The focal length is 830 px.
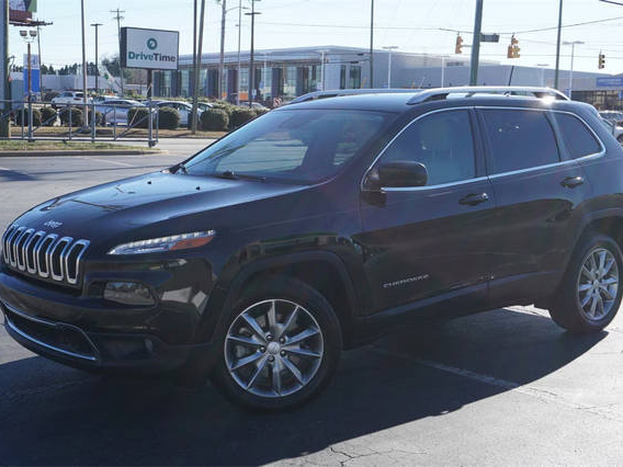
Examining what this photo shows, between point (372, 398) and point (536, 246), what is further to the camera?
point (536, 246)

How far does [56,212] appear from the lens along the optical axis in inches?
187

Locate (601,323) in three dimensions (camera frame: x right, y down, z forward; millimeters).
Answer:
(2275, 710, 6502)

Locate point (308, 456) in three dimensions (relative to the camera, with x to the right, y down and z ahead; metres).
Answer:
(-0.01, 1.10, 4.10)

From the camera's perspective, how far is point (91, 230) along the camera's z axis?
14.1 feet

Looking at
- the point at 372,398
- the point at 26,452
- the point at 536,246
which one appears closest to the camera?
the point at 26,452

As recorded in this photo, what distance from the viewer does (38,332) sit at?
14.6 feet

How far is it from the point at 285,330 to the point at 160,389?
95cm

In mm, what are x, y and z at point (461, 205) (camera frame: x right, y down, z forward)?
(965, -180, 5352)

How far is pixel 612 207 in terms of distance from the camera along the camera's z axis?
21.1 feet

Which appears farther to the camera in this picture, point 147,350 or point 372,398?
point 372,398

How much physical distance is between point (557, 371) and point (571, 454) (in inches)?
56.9

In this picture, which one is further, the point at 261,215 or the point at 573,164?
the point at 573,164

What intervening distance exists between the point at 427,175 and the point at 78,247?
217cm

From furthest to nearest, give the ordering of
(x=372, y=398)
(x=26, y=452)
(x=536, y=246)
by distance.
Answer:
(x=536, y=246) → (x=372, y=398) → (x=26, y=452)

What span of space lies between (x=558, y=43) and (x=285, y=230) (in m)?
49.2

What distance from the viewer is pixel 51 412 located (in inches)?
180

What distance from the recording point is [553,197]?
596 centimetres

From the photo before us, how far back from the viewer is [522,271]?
5778 mm

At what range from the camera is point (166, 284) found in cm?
412

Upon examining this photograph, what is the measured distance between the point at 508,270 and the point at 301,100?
2026 millimetres

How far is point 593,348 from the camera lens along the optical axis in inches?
242

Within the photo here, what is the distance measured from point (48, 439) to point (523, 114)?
12.8ft
